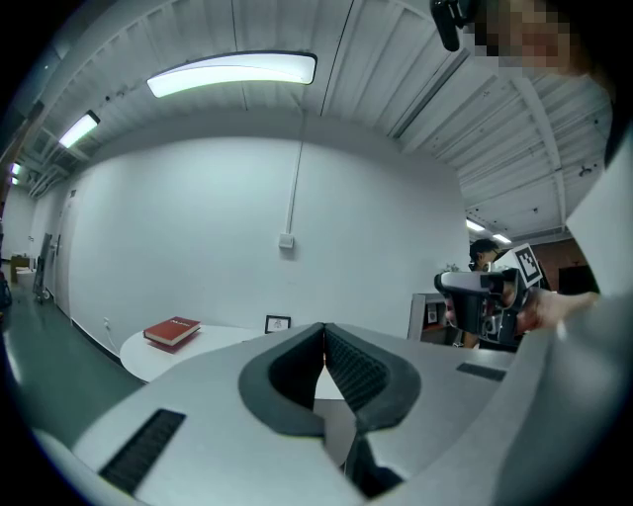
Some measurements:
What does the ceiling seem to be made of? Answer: Corrugated metal, painted white
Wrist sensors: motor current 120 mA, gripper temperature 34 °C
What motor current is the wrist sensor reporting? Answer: 120 mA
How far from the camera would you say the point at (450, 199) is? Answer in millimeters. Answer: 1338 millimeters
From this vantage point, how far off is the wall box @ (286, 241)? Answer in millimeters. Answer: 907 millimeters
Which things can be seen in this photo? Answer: A red book, a white round-edged table, a small framed marker, a wall box with conduit, ceiling lights, gripper jaws, and people partly in view.
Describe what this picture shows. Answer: A fisheye view past dark gripper jaws shows a white-walled room with a red book on a white table, and a person's hand holding a device on the right.
